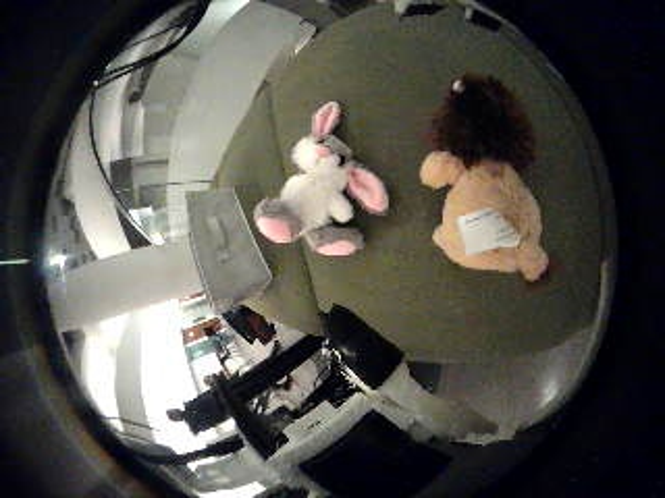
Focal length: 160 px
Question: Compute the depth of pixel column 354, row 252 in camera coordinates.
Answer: 23.8 centimetres

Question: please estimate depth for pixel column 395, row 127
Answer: 15.8 centimetres

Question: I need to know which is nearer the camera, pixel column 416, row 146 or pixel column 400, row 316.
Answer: Pixel column 416, row 146

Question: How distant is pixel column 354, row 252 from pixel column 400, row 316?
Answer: 12.0 centimetres

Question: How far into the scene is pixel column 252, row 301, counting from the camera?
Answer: 61.3 centimetres

